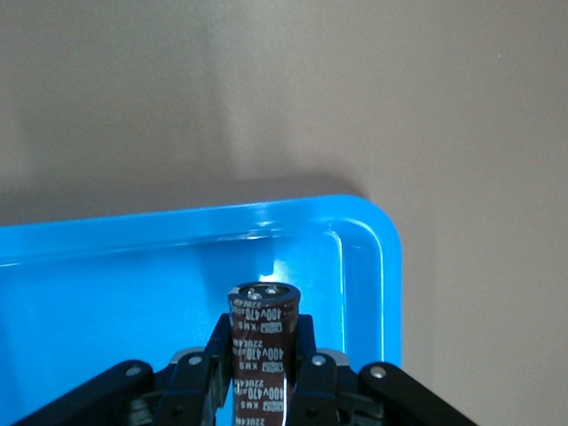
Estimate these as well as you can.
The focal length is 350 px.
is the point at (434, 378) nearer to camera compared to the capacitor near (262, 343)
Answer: no
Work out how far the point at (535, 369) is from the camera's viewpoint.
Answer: 10.4 inches
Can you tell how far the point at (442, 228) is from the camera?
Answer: 8.9 inches
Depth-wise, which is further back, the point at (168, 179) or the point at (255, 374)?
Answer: the point at (168, 179)
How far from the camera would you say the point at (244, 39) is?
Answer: 7.1 inches
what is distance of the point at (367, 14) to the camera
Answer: 7.5 inches
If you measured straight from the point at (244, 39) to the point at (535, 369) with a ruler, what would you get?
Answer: 12.4 inches
